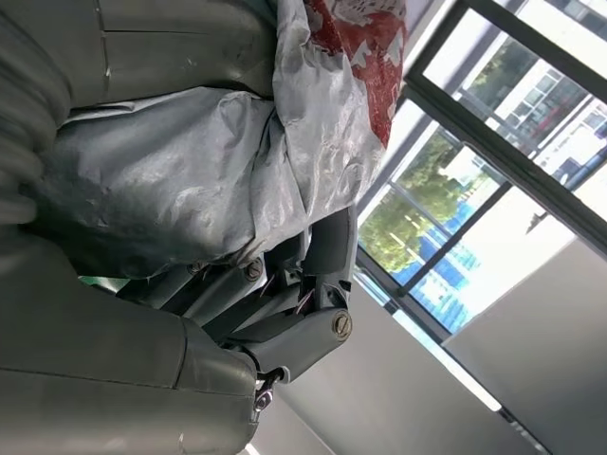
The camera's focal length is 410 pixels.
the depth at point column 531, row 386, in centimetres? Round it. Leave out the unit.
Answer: 267
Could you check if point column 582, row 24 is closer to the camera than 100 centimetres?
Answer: no
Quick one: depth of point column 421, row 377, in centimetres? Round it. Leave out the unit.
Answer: 241
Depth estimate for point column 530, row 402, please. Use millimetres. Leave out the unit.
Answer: 2679
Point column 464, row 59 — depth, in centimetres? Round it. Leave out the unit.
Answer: 293
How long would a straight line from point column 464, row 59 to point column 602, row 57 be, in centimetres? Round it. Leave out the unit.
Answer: 84
